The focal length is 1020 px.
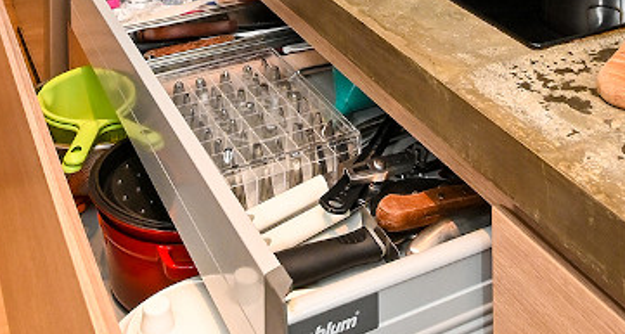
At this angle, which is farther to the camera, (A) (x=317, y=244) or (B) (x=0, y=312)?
(B) (x=0, y=312)

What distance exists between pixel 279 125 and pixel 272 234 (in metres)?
0.18

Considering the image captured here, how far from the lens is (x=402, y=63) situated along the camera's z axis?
0.90 meters

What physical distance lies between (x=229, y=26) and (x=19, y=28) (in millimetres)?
1801

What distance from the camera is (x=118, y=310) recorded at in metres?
1.36

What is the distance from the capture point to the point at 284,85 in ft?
4.17

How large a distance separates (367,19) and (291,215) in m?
0.22

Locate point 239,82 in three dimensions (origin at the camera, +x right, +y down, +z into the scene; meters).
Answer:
(-0.09, -0.11, 1.27)

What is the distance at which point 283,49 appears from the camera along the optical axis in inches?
53.2

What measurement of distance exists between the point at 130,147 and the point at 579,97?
0.83m

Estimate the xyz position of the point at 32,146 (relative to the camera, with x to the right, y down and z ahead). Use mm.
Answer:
(-286, -21, 1055)

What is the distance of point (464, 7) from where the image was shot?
99 centimetres

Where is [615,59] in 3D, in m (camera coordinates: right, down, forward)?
(0.24, -0.09, 0.81)

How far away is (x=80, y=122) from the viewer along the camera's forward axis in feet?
5.11

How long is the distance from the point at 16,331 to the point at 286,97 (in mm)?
464

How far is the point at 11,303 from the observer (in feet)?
4.43

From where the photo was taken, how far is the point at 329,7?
3.41 feet

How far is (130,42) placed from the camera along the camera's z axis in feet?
3.93

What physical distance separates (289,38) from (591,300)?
30.3 inches

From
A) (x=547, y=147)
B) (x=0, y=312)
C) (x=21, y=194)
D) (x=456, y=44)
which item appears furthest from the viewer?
(x=0, y=312)

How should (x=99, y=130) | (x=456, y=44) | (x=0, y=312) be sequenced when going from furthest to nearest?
(x=0, y=312)
(x=99, y=130)
(x=456, y=44)

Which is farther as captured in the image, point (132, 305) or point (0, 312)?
point (0, 312)
